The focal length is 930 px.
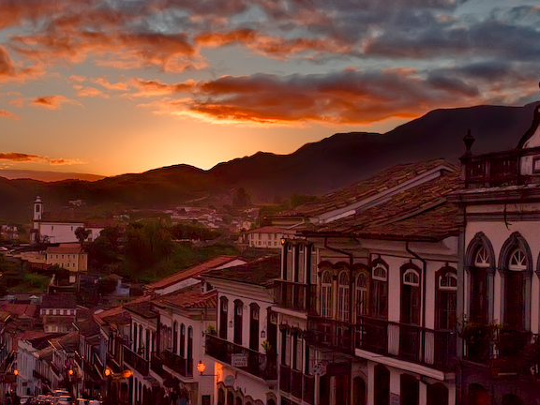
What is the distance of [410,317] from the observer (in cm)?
2436

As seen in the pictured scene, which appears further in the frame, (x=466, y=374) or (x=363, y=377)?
(x=363, y=377)

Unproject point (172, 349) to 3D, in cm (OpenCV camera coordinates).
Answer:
(-473, 708, 4505)

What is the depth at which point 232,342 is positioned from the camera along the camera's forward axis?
37256mm

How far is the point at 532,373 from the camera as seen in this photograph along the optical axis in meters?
19.0

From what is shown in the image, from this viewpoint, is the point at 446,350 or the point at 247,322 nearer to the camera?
the point at 446,350

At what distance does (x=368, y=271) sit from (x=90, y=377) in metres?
48.7

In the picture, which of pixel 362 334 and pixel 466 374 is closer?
pixel 466 374

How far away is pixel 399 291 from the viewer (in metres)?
24.7

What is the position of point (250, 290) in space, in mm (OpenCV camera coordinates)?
(-733, 3342, 35597)

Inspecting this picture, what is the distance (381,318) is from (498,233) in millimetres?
6025

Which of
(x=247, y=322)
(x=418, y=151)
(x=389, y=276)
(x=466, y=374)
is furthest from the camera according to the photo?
(x=418, y=151)

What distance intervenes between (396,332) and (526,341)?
5549 millimetres

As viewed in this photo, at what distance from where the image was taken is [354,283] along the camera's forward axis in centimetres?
2757

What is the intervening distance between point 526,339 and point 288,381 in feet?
47.7

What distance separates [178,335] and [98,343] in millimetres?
26588

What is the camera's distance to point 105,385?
6448 cm

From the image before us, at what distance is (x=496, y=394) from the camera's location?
20.5 metres

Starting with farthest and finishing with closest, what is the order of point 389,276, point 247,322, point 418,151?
point 418,151 > point 247,322 > point 389,276

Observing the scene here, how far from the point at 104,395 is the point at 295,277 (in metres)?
36.3

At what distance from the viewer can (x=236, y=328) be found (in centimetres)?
3747

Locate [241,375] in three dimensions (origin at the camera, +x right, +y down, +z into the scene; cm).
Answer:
(-114, 691, 3732)

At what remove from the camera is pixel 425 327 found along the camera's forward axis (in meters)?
22.9
